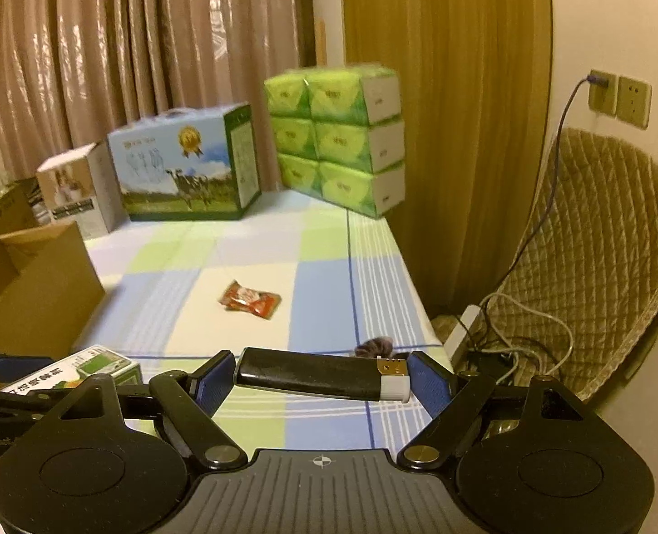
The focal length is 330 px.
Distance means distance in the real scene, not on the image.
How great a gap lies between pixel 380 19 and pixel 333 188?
0.366m

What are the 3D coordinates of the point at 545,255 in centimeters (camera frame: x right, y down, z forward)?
(49.0, -2.8, 65.8)

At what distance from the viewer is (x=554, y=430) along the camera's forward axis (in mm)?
56

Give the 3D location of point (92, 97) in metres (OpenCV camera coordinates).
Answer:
(-1.123, -0.824, 1.187)

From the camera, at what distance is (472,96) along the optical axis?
24.83 inches

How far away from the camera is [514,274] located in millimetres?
780

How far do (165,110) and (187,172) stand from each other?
1000 mm

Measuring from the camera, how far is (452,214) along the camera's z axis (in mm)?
790

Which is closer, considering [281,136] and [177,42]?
[281,136]

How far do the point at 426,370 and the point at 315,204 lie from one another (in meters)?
0.565

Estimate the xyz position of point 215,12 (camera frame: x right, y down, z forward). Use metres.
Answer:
(-0.461, -1.059, 1.058)

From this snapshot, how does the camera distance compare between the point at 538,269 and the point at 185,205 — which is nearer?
the point at 185,205

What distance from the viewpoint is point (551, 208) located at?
62.8 centimetres

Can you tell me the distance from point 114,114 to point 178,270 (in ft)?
4.240

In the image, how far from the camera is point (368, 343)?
31.5cm

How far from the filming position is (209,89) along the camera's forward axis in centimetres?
127.2

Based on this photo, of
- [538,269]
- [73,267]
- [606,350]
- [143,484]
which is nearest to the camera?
[143,484]

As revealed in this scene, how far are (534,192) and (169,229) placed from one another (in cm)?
88.4

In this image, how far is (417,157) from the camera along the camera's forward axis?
699mm

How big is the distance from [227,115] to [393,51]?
1.143 ft

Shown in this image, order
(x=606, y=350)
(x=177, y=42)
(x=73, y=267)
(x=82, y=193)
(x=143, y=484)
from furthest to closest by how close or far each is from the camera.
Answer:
(x=177, y=42), (x=82, y=193), (x=606, y=350), (x=73, y=267), (x=143, y=484)

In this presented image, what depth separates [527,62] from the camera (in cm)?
58.5

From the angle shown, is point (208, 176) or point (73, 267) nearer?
point (73, 267)
